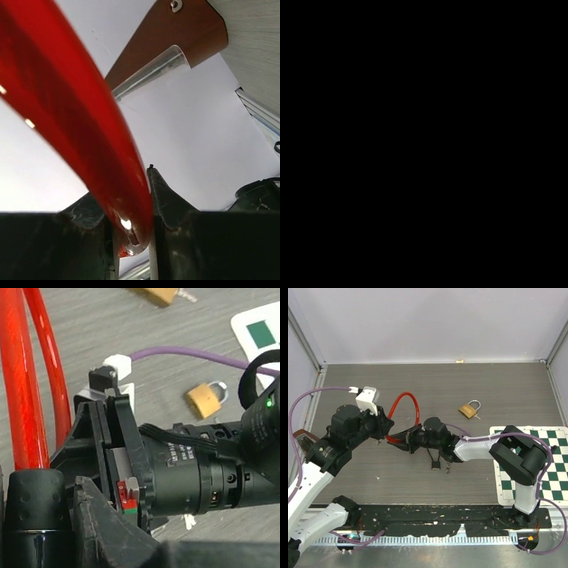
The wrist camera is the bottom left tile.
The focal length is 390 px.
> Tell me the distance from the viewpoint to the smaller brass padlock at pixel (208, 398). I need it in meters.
I'd say 0.492 m.
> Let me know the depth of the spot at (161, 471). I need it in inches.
The depth is 9.5 in.
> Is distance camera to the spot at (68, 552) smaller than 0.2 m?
Yep.
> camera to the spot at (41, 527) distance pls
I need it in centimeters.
That's 11.2 cm.
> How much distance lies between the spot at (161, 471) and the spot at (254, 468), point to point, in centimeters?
About 5.1 cm.
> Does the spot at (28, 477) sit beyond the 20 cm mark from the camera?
Nope.
